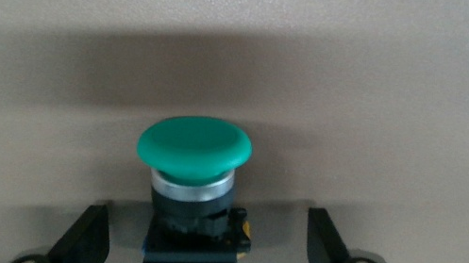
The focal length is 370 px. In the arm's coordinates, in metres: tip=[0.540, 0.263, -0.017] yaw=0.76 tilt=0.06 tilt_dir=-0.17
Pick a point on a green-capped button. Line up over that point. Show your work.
Green-capped button: at (192, 150)
Where the gripper would land: (211, 219)
Offset right in the picture ≈ -0.005 m
Offset up in the picture ≈ 0.046 m
Picture right, in the arm's axes = (cos(yaw), sin(yaw)) = (cos(0.76), sin(0.76)) = (0.725, 0.689)
Picture up, in the arm's axes = (-sin(yaw), cos(yaw)) = (-0.689, 0.725)
Move = offset right * picture right + offset up * picture up = -0.005 * (0.725, 0.689) + 0.046 * (-0.689, 0.725) = (-0.035, 0.030) m
Target = tip + move = (0.540, 0.263) + (-0.035, 0.030) = (0.505, 0.293) m
Distance to move = sqrt((-0.035)^2 + 0.030^2) = 0.046 m
Lined up already (within 0.02 m)? 0.046 >= 0.02, so no
